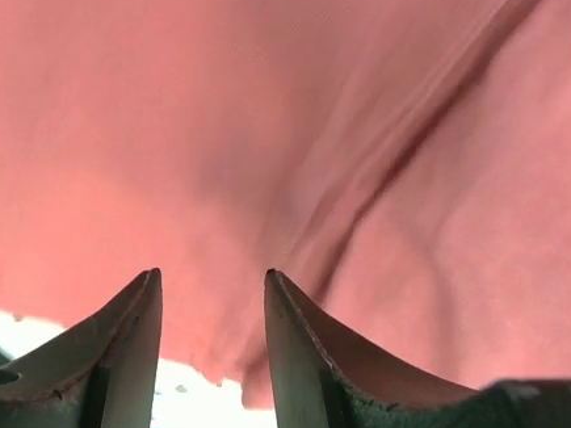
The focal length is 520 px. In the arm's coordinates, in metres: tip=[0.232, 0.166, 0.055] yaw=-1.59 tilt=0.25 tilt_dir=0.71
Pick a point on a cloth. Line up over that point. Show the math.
Cloth: pixel (180, 93)
Going straight down, the gripper lands at: (236, 183)
Offset right in the picture ≈ -0.018 m
Offset up in the picture ≈ 0.035 m
Picture right, in the arm's axes = (cos(yaw), sin(yaw)) = (cos(-1.59), sin(-1.59)) = (-0.019, -1.000)
Picture up, in the arm's axes = (-sin(yaw), cos(yaw)) = (1.000, -0.019)
Move = offset right × picture right + offset up × picture up = -0.018 × (-0.019, -1.000) + 0.035 × (1.000, -0.019) = (0.035, 0.017) m
Goal = tip + move = (0.232, 0.166) + (0.035, 0.017) = (0.267, 0.183) m
Distance to move = √(0.035² + 0.017²) = 0.039 m
Lined up already (within 0.02 m)? 0.039 ≥ 0.02, so no
